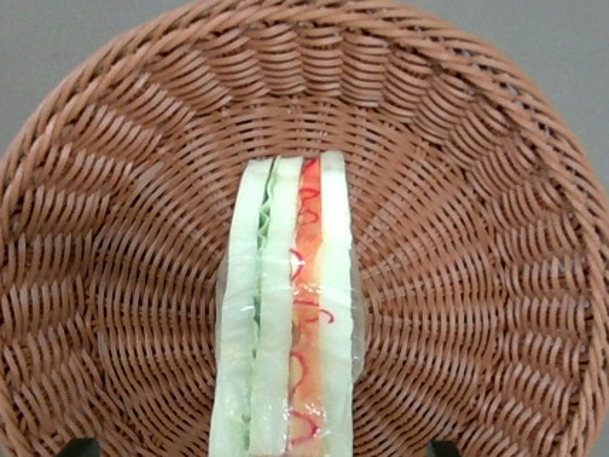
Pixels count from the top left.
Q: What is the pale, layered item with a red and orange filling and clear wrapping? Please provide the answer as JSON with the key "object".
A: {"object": "sandwich"}
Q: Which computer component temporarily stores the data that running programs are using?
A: Random-access memory (RAM)
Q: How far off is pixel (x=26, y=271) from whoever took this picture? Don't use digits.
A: two hundred fifty-five millimetres
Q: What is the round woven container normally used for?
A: Holding or carrying items
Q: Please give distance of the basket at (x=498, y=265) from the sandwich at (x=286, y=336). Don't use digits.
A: one hundred forty millimetres
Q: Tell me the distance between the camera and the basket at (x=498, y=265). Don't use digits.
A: two hundred eighty-three millimetres
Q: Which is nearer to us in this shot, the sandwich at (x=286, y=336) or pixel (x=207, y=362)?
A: the sandwich at (x=286, y=336)
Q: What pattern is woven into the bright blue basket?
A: The basket is not bright blue; it is brown.
